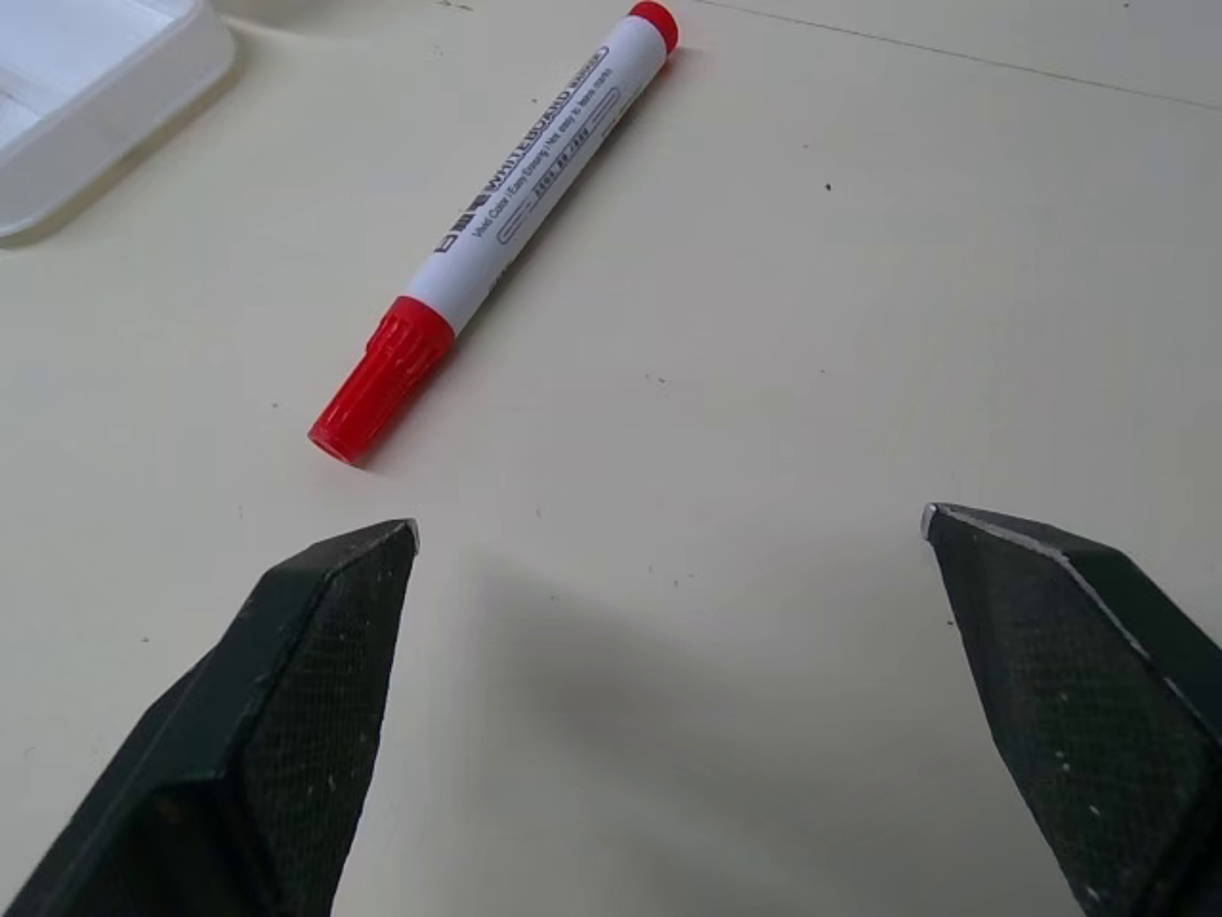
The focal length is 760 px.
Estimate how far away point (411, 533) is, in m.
0.10
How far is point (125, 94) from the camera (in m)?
0.18
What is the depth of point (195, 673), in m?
0.06
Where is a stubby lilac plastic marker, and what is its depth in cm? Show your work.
Position in the image: (516, 201)
Endpoints: (467, 208), (520, 249)
Size in pixels = √((520 − 467)² + (249 − 208)²) = 67 px
True size ≈ 1.4 cm
Depth = focal length × true size / size in pixels = 760 × 1.4 / 67 = 15.9 cm
